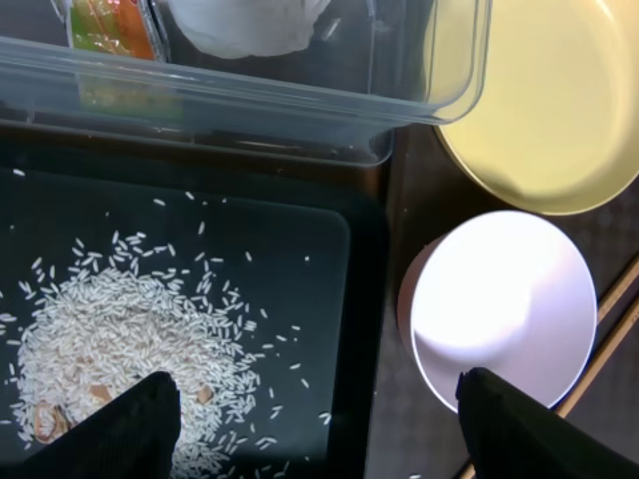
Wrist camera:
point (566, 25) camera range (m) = 0.306
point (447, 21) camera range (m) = 0.223
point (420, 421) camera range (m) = 0.279
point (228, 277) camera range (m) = 0.250
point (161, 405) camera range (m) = 0.086
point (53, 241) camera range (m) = 0.228
